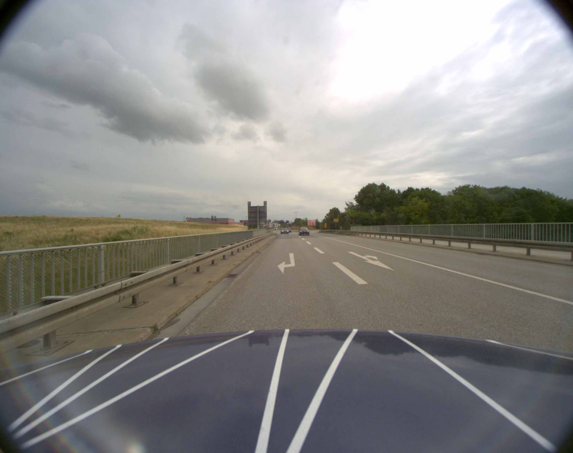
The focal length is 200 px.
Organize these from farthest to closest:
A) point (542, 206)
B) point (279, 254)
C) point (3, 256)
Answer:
point (542, 206), point (3, 256), point (279, 254)

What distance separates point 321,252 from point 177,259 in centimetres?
773

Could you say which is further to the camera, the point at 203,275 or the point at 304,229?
the point at 304,229

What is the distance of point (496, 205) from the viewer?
38.6 meters

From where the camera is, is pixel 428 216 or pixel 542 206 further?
pixel 542 206

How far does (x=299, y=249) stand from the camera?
13312 millimetres

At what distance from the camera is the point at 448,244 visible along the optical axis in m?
13.1

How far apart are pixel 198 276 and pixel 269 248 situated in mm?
8699

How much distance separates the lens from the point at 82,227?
3978 cm

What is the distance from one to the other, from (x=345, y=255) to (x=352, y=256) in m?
0.48

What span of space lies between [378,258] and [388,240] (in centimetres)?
1020

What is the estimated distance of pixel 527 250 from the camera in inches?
328

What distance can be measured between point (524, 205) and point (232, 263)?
209 feet

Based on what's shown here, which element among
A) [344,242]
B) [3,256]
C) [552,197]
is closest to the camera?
[344,242]

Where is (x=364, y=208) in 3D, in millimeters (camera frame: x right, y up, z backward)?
(19074, 5139, -49995)

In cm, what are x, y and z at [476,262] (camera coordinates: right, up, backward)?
(723, -130, -770)

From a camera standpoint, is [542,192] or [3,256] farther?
[542,192]

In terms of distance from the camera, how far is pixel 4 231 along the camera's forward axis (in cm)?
3598

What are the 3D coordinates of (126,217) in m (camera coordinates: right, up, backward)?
(-49.96, 3.34, -62.51)

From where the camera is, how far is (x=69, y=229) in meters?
38.3

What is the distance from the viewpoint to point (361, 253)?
1094cm

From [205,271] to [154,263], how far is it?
177 centimetres

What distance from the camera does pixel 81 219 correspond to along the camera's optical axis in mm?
50953
